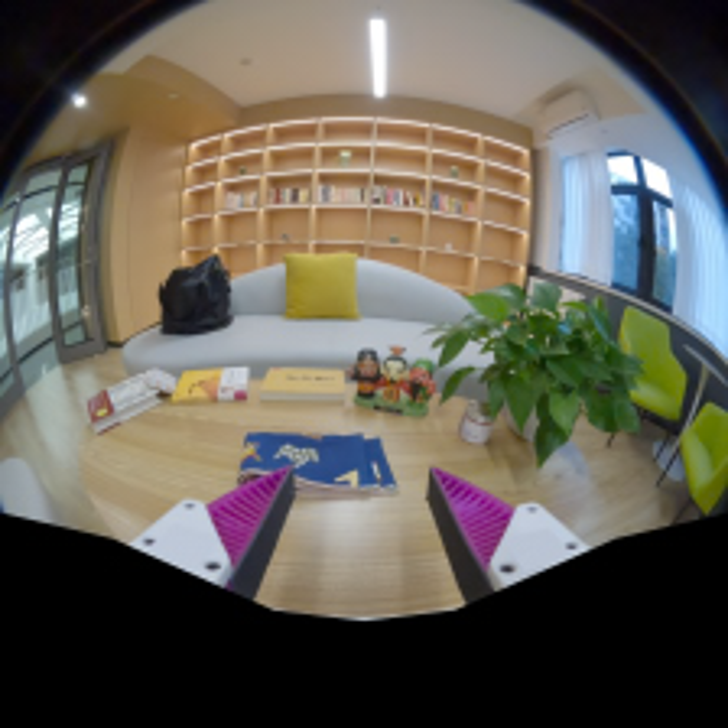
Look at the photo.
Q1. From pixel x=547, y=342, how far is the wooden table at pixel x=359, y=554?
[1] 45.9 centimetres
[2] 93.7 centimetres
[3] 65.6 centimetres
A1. 1

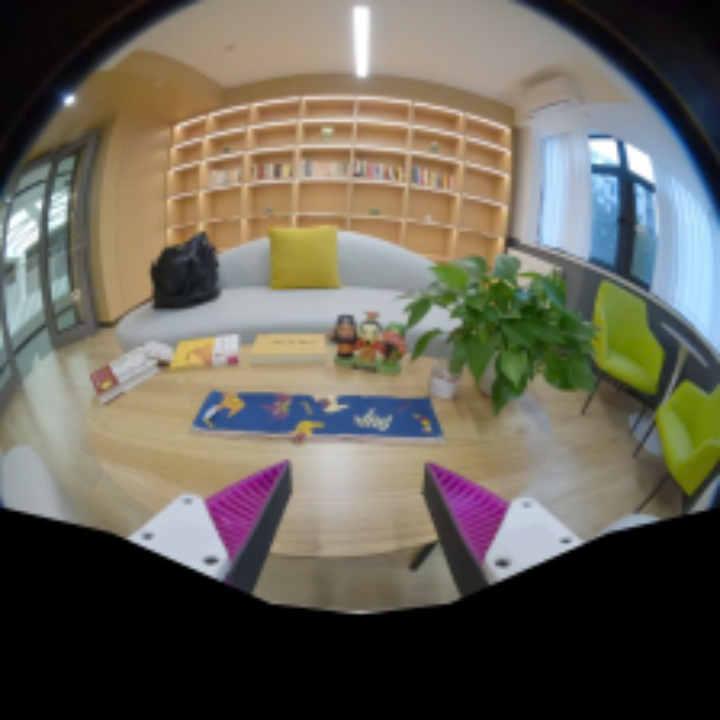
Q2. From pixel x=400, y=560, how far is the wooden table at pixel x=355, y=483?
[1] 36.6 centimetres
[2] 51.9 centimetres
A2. 2

